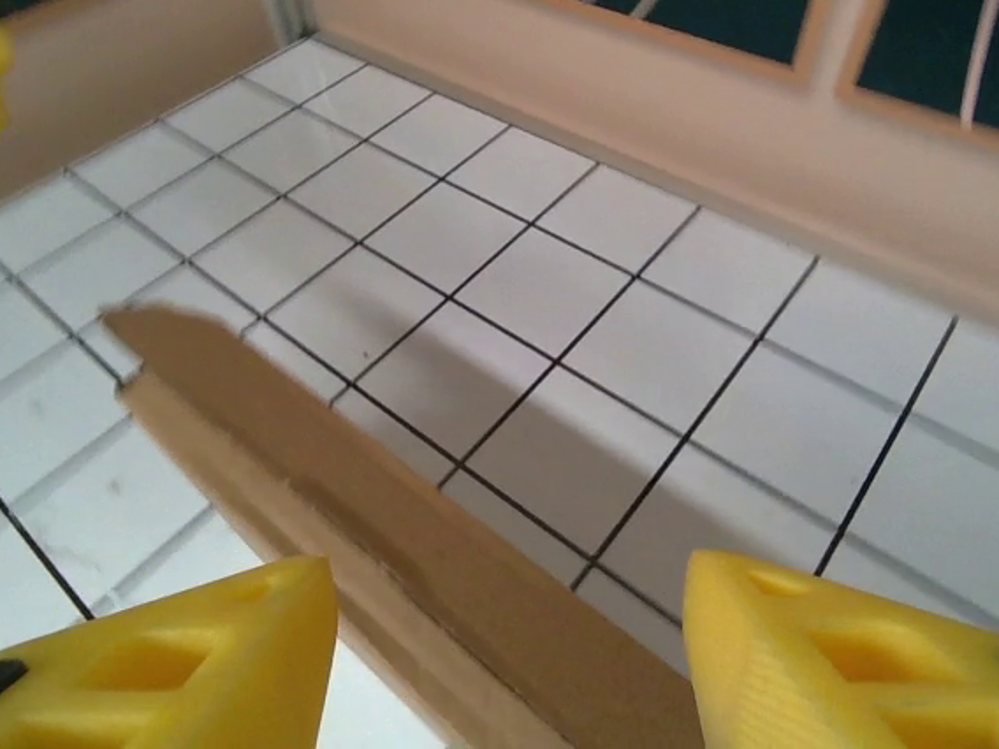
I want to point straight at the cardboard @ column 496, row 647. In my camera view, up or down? down
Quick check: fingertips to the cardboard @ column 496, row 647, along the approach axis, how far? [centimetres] 6.1 centimeters
